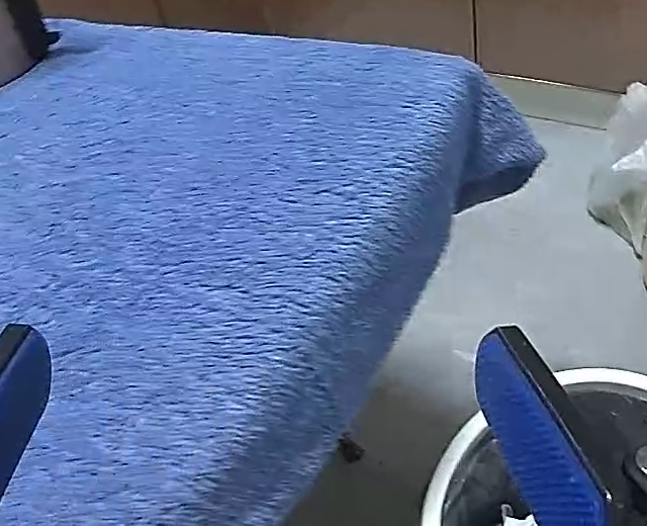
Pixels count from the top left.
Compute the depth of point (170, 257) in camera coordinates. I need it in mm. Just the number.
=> 323
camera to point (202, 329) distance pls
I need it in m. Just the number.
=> 0.283
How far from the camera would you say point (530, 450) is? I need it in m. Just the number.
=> 0.095
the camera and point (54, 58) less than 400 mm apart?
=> no
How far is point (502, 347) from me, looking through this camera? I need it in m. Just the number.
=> 0.110
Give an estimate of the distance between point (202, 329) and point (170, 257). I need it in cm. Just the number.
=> 5.8
